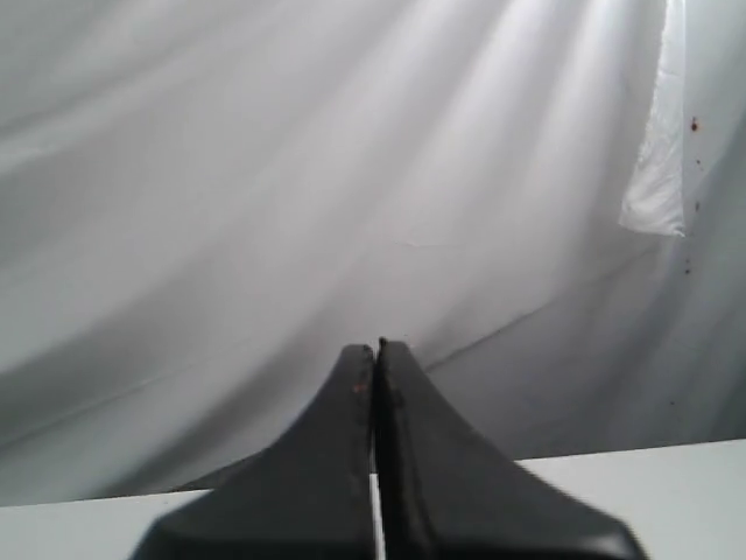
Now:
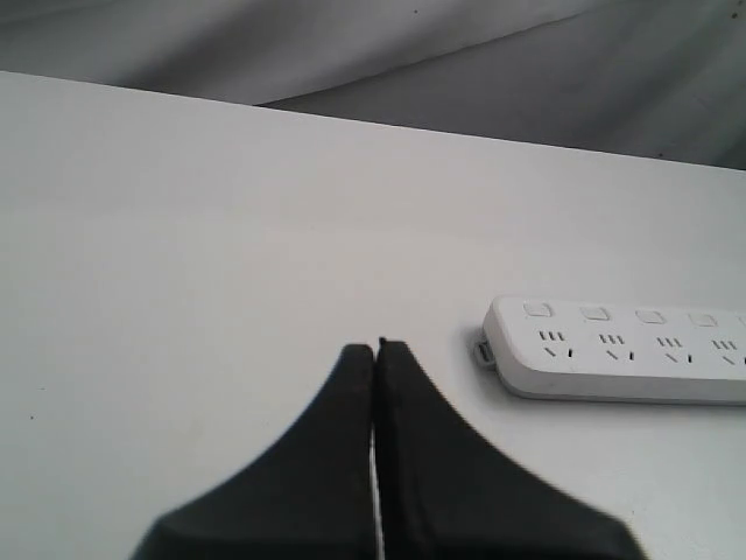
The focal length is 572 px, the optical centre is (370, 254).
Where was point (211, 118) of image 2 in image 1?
hidden
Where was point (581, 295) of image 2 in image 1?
out of view
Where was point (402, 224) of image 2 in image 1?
out of view
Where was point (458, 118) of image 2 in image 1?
[467, 411]
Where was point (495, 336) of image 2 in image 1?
out of view
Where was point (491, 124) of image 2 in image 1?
[499, 409]
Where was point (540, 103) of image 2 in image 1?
[538, 381]
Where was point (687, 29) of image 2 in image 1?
[648, 293]
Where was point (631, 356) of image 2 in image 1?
out of view
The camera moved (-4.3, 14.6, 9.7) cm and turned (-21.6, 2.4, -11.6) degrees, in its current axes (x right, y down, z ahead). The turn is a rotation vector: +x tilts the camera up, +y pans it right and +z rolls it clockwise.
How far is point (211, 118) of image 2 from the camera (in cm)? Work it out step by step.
In image 1: hidden, so can't triangulate
Estimated depth: about 60.6 cm
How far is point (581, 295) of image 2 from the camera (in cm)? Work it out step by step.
In image 1: out of view, so can't triangulate
Estimated depth: about 45.5 cm
